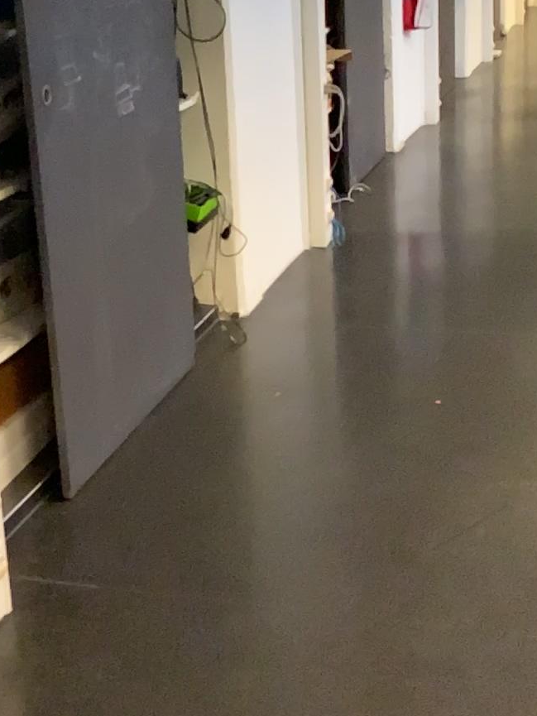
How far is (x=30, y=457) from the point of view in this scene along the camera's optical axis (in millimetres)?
3358

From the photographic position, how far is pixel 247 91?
480cm

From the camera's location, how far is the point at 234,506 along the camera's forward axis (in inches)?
133

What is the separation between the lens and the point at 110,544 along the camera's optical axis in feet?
10.6

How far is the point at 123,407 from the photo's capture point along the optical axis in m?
3.88

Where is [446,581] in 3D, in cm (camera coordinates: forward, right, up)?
(299, 39, -49)

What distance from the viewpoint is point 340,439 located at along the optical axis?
377cm

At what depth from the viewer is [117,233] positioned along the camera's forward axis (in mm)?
3747

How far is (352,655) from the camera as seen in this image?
2724mm

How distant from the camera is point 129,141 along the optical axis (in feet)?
12.5
